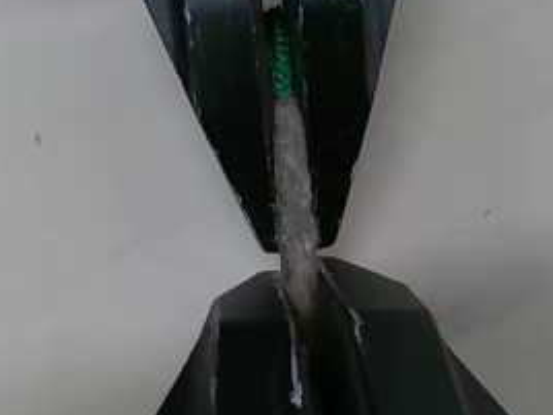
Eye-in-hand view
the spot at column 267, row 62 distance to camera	3.7 inches
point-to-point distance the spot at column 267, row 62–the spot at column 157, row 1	0.6 inches
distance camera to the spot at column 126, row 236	4.6 inches
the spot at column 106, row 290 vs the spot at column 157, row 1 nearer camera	the spot at column 157, row 1
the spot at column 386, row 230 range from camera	4.5 inches
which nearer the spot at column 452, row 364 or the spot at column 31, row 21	the spot at column 452, row 364
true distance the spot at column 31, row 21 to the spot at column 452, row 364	3.4 inches
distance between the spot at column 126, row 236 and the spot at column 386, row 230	1.5 inches
